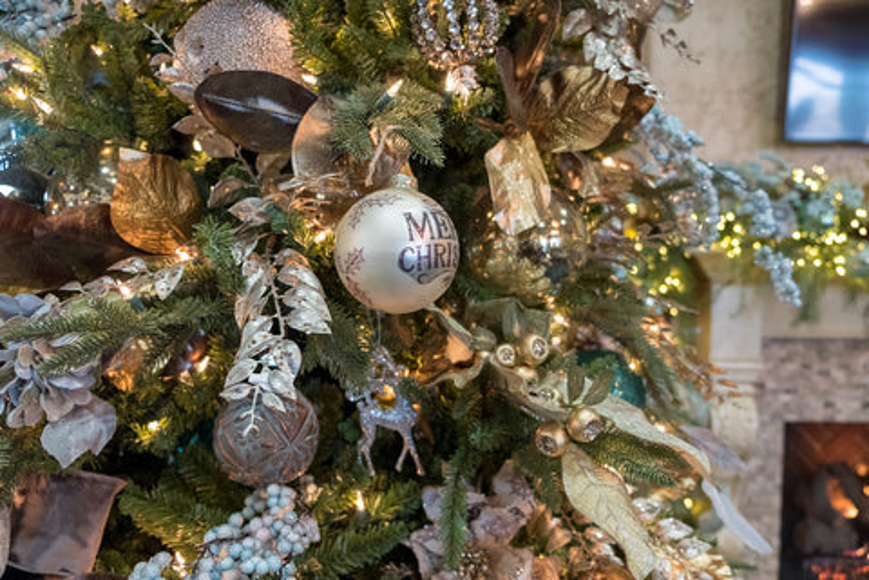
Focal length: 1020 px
Compute the norm of the vector from the reindeer figurine @ 382,414 to the glittery ball ornament @ 397,249. Answer: Straight line: 0.179 meters.
Can you tell how far the textured gold ornament @ 518,183 is from the camera? Answer: Roughly 0.797 meters.
Which object lies further away from the lens, the glittery ball ornament @ 397,249 or the reindeer figurine @ 382,414? Answer: The reindeer figurine is further.
